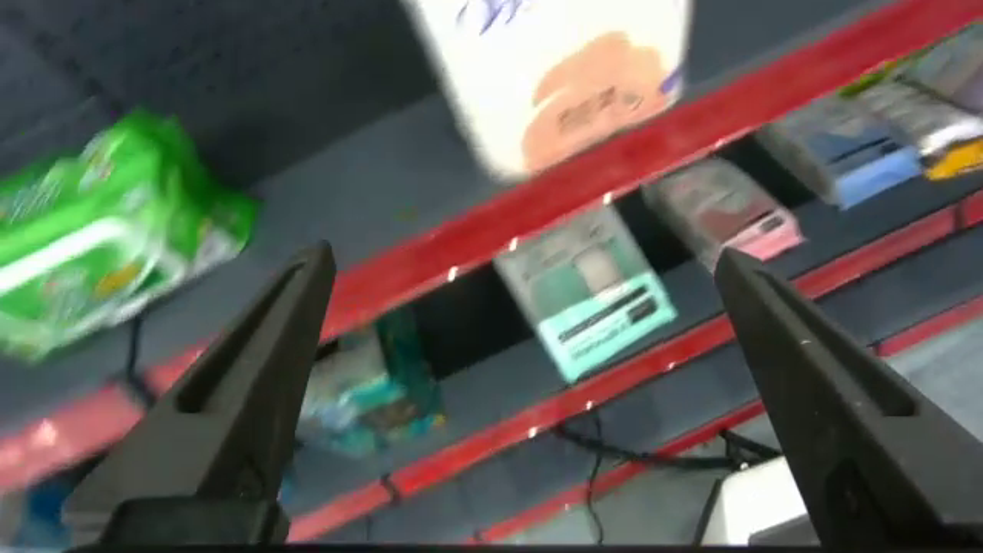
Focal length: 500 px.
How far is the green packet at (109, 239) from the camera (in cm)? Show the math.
Physical size: about 10.6 cm
Opposite edges: (68, 159), (143, 305)
Size in pixels = sqrt((143 - 68)^2 + (305 - 159)^2) = 164 px
Distance from the camera = focal length * physical size / size in pixels = 500 * 10.6 / 164 = 32.3 cm
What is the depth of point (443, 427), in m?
0.672
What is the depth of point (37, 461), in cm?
36.2
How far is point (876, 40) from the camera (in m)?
0.351
